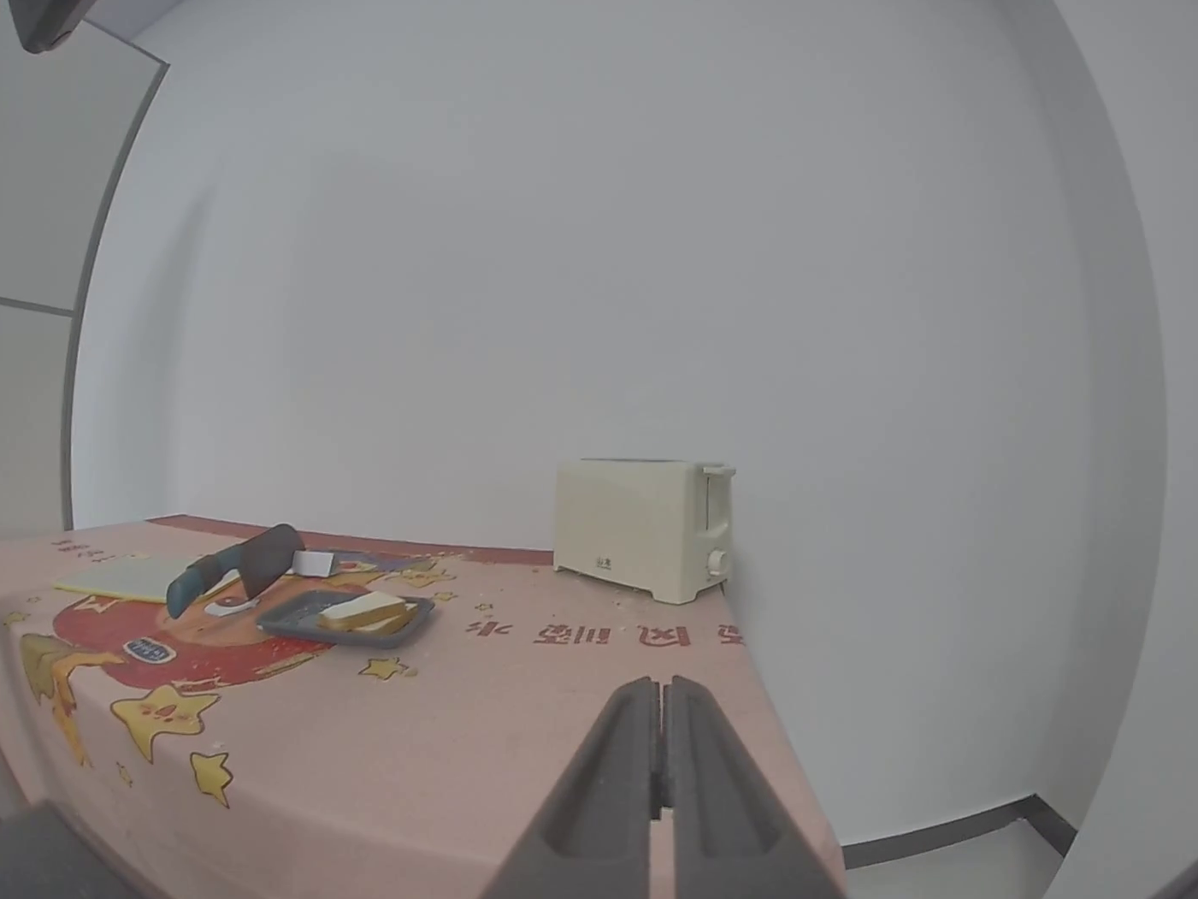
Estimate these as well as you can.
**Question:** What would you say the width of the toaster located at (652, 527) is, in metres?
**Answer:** about 0.154 metres

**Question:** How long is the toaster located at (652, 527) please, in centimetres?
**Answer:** about 24.1 centimetres

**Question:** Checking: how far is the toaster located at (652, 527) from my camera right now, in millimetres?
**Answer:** about 511 millimetres

